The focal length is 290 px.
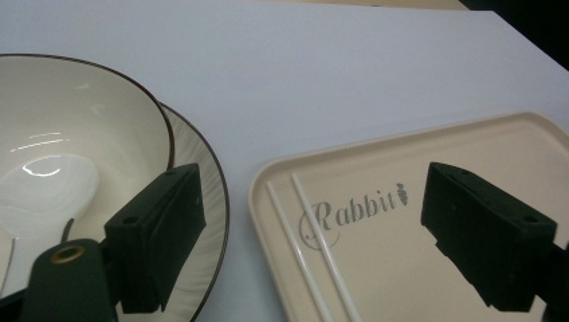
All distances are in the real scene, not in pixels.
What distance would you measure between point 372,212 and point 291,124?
99 mm

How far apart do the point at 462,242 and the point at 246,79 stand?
23.2 cm

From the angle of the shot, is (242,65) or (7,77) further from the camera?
(242,65)

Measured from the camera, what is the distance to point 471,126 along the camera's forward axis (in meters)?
0.30

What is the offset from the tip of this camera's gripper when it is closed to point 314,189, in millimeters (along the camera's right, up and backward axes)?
(12, -14, -102)

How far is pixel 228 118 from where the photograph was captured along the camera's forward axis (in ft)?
0.79

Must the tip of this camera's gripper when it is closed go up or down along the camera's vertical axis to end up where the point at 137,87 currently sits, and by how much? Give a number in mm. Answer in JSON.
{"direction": "up", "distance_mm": 43}

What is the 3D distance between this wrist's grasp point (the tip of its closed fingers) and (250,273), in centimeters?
8.9

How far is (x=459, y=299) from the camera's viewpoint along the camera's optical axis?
19.5 centimetres

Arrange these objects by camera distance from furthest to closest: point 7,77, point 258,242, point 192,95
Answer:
point 192,95 > point 258,242 > point 7,77

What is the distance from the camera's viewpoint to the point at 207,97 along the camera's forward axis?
24.6cm

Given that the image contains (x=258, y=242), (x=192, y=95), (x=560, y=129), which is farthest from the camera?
(x=560, y=129)

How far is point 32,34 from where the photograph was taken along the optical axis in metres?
0.24

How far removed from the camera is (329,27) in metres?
0.36

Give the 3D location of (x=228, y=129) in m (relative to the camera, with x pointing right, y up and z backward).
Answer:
(-0.045, 0.025, -0.233)

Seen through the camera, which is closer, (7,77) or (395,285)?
(7,77)

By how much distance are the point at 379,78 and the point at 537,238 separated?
0.29 metres

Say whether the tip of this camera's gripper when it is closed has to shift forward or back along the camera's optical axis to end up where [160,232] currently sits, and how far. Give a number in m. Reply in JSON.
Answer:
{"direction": "back", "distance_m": 0.045}

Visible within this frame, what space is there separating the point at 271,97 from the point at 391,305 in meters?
0.19

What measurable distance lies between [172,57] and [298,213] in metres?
0.18

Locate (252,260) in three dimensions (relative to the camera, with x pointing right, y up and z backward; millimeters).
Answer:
(-19, -61, -177)

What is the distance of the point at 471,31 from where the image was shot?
0.47 m

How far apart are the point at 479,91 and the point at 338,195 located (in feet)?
0.92

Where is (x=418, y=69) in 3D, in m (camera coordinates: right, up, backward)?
(0.166, 0.115, -0.361)

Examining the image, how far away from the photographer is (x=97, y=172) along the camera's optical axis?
0.516 feet

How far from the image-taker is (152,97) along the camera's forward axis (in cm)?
13.7

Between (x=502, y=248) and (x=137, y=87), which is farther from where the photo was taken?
(x=137, y=87)
